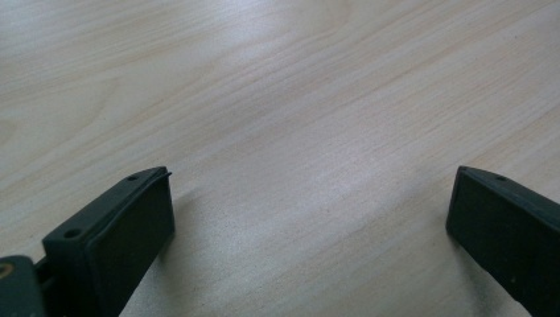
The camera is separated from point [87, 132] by 120 millimeters.
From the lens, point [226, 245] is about 100 millimeters away.
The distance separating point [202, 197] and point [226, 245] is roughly 20 millimeters.
